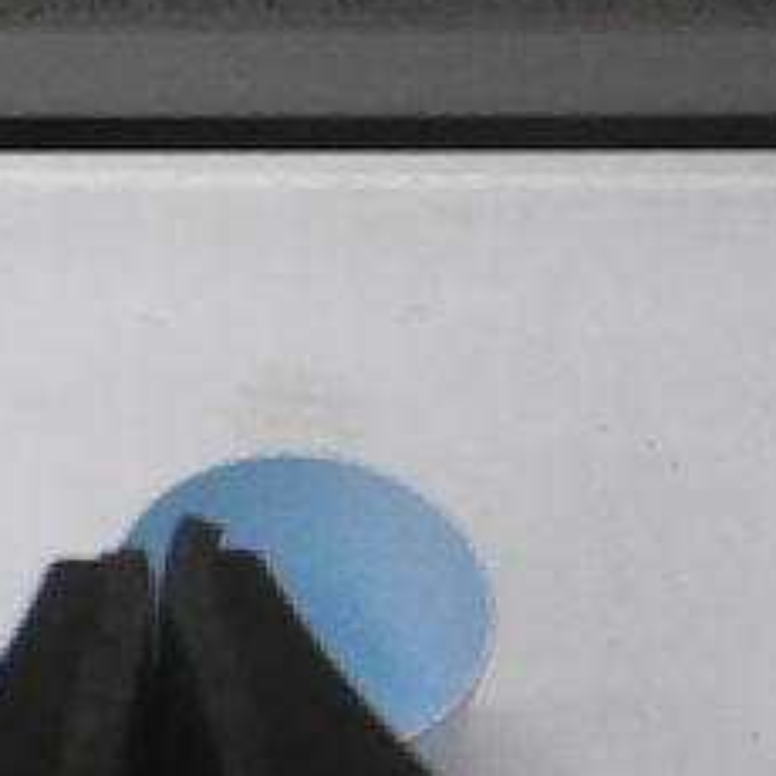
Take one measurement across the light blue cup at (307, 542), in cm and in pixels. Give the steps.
Real size ≈ 6.8 cm
Edge pixels: (207, 472), (483, 667)
Size in the image = √((483 - 207)² + (667 - 472)²) = 338 px
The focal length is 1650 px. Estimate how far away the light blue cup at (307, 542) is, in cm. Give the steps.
Distance from the camera = focal length · real size / size in the image = 1650 · 6.8 / 338 = 33.2 cm
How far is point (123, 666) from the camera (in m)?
0.104
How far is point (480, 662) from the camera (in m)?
0.315
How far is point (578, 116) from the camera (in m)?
0.563
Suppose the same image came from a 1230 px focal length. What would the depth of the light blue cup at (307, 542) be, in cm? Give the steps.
Distance from the camera = focal length · real size / size in the image = 1230 · 6.8 / 338 = 24.7 cm
